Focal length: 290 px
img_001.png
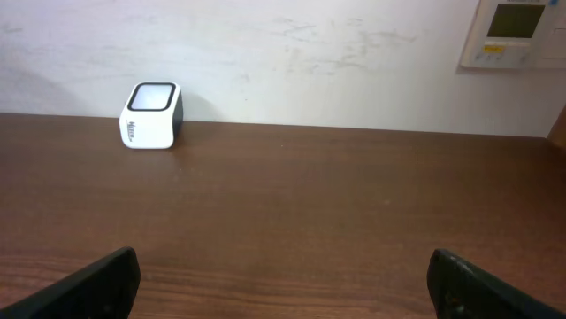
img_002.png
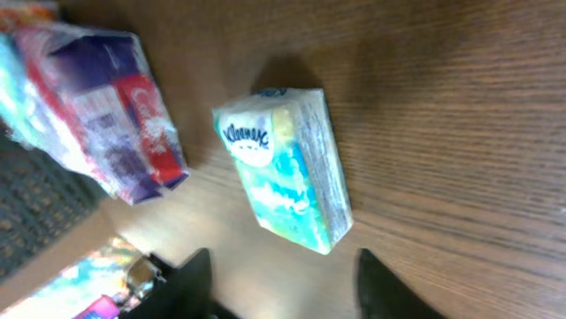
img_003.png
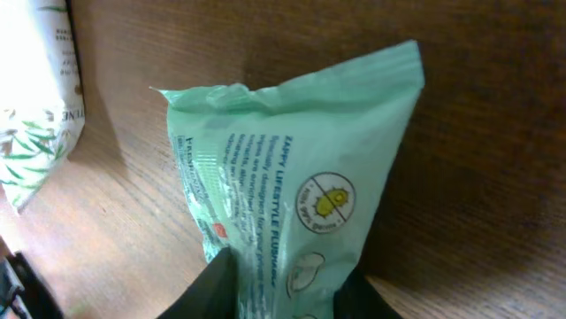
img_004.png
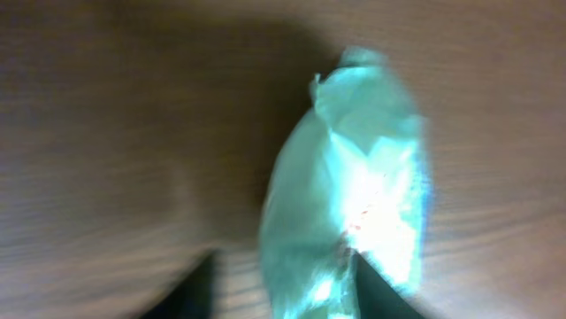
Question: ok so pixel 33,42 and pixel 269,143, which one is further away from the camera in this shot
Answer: Pixel 269,143

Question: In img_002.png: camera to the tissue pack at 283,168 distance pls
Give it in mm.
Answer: 121 mm

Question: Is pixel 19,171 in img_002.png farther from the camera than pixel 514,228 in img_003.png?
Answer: Yes

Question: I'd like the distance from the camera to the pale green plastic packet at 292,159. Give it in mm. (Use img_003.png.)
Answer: 68 mm

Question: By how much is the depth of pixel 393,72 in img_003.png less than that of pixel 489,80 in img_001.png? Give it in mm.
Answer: 512 mm

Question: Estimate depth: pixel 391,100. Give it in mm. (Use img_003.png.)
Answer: 71 mm

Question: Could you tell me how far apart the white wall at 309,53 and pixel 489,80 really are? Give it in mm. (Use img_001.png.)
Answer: 377 mm

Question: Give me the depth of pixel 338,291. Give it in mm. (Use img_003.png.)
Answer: 73 mm

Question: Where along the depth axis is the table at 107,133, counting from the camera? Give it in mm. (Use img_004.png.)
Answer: 93 mm

